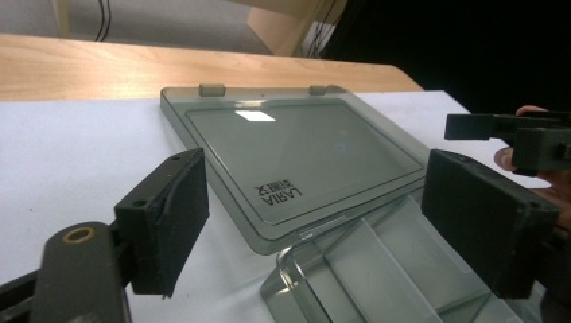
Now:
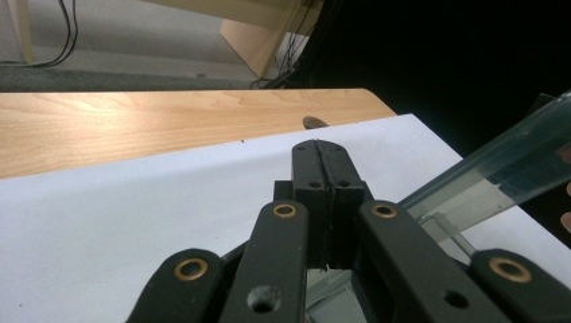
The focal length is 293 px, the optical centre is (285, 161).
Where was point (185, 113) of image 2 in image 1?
[205, 70]
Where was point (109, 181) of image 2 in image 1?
[125, 114]
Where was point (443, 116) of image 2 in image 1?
[477, 104]
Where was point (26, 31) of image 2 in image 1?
[65, 19]
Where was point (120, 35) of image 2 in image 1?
[150, 24]
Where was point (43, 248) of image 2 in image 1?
[57, 164]
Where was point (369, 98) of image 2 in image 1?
[396, 75]
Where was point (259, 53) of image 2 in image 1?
[285, 42]
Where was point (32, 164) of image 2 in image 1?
[54, 99]
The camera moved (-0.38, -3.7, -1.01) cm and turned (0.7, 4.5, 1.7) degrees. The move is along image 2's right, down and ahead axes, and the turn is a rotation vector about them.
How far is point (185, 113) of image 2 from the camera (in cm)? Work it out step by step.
In image 1: (205, 70)
Lens distortion: small
Corrected for the turn = (205, 70) rotated by (-0.7, -4.5, -1.7) degrees = (177, 74)
Parallax in y = 74 - 113 = -39 px
Pixels from centre = 74 - 161 = -87 px
Depth = (focal length * move down - pixels from centre * move ahead) / parallax = (293 * (-3.7) - (-87) * (-1.01)) / (-39) = (-1084.1 - 87.87) / (-39) = -1171.97 / (-39) = 30.1 cm
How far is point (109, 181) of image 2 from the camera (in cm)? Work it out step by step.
In image 1: (125, 114)
Lens distortion: small
Corrected for the turn = (125, 114) rotated by (-0.7, -4.5, -1.7) degrees = (93, 121)
Parallax in y = 121 - 181 = -60 px
Pixels from centre = 121 - 161 = -40 px
Depth = (focal length * move down - pixels from centre * move ahead) / parallax = (293 * (-3.7) - (-40) * (-1.01)) / (-60) = (-1084.1 - 40.4) / (-60) = -1124.5 / (-60) = 18.7 cm
